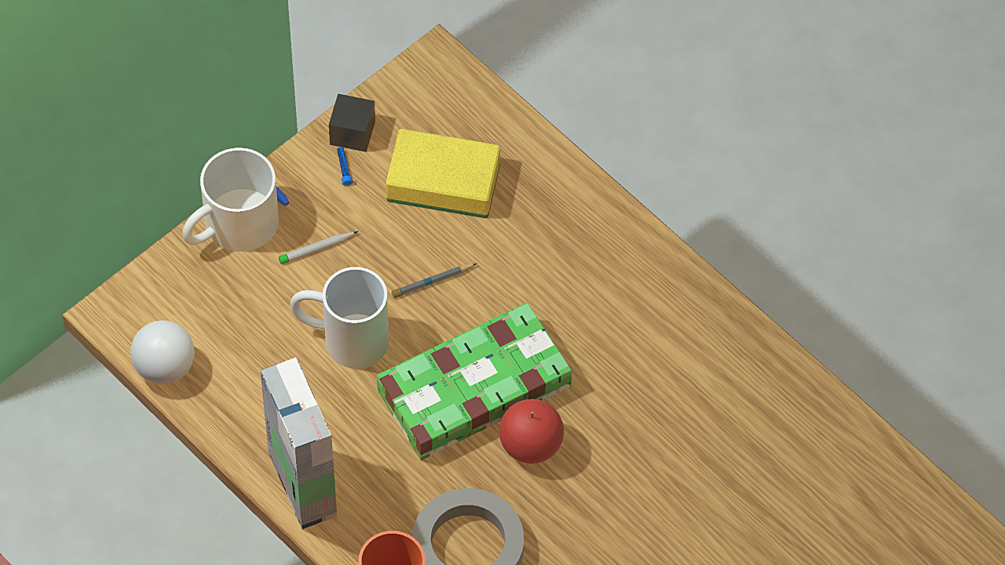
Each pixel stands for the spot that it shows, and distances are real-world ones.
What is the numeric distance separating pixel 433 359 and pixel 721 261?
886 mm

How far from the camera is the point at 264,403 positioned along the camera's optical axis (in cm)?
374.7

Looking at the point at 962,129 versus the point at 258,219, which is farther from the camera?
the point at 962,129

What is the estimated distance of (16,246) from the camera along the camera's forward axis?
4.371 m

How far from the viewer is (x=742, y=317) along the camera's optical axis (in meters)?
3.934

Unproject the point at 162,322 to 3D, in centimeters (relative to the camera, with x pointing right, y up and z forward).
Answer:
(-35.5, -4.1, 385.8)

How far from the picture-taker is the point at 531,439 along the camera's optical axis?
3.796 metres

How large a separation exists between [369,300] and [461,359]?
0.119 m

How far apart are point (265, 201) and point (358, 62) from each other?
93.6 centimetres

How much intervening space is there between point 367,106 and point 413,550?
1.818 ft

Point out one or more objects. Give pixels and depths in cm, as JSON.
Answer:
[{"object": "ball", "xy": [162, 352], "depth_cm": 383.5}, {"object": "bolt", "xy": [344, 167], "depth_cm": 401.3}]

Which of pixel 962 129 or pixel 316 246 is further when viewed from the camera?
pixel 962 129

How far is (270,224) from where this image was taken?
12.977 feet

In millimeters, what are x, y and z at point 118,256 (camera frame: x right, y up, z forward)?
(-474, 32, 4580)

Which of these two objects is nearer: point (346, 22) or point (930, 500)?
point (930, 500)

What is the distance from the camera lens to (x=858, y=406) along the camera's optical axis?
3881 mm

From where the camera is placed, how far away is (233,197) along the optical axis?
13.122 feet

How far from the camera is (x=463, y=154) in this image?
3989 mm
